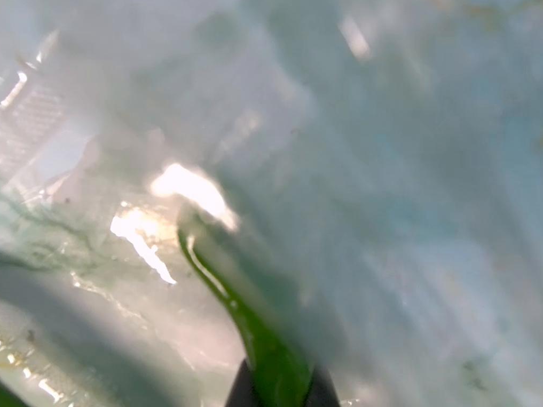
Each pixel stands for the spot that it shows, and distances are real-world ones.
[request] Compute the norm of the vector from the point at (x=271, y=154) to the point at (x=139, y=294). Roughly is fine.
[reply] 5 centimeters
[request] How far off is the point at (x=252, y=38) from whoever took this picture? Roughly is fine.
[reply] 7 centimeters
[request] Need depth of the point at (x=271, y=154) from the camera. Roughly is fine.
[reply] 8 centimeters
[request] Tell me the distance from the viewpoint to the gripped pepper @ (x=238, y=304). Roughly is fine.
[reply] 9 centimeters
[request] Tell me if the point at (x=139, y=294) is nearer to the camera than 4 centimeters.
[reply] no
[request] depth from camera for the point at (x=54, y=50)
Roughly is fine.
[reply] 7 centimeters
